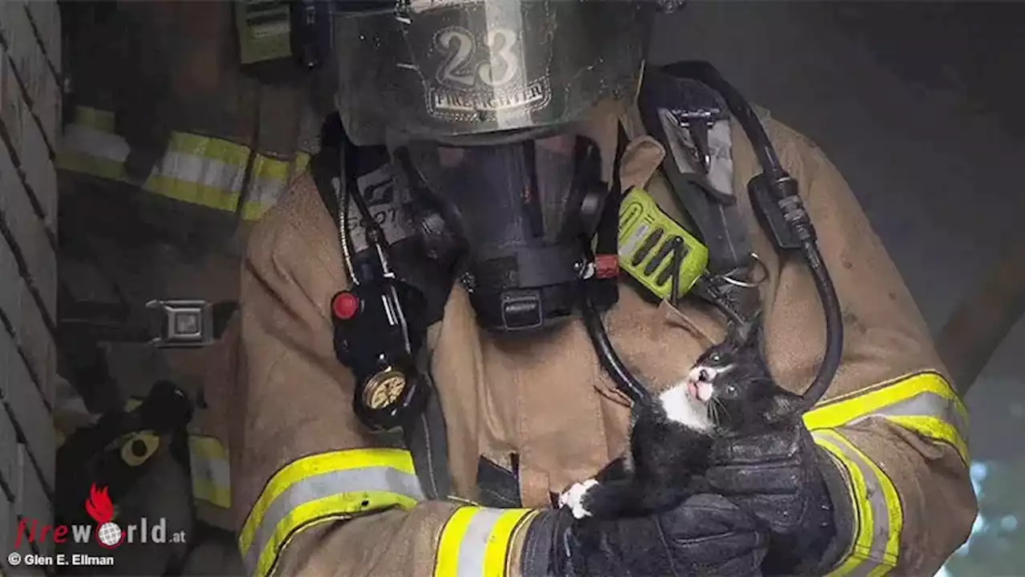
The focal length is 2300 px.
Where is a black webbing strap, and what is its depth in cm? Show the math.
Pixel: (432, 416)
Edge pixels: (328, 117), (448, 493)
Size in the image = √((448 - 328)² + (493 - 117)²) = 395 px
Physical size ≈ 32.1 cm
Depth = focal length × physical size / size in the image = 2300 × 32.1 / 395 = 186.9 cm
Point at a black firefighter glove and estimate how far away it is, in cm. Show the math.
Pixel: (786, 496)
Edge pixels: (741, 437), (835, 562)
Size in the image = √((835 - 741)² + (562 - 437)²) = 156 px
Physical size ≈ 11.5 cm
Depth = focal length × physical size / size in the image = 2300 × 11.5 / 156 = 169.6 cm
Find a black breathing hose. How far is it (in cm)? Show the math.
Pixel: (788, 209)
Edge pixels: (705, 62), (831, 382)
Size in the image = √((831 - 705)² + (382 - 62)²) = 344 px
Physical size ≈ 29.0 cm
Depth = focal length × physical size / size in the image = 2300 × 29.0 / 344 = 193.9 cm
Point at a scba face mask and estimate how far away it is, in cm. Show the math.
Pixel: (512, 222)
Edge pixels: (452, 146), (573, 314)
Size in the image = √((573 - 452)² + (314 - 146)²) = 207 px
Physical size ≈ 16.8 cm
Depth = focal length × physical size / size in the image = 2300 × 16.8 / 207 = 186.7 cm
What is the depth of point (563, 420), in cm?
192.4
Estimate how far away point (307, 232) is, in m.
1.886
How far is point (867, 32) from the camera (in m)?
2.582
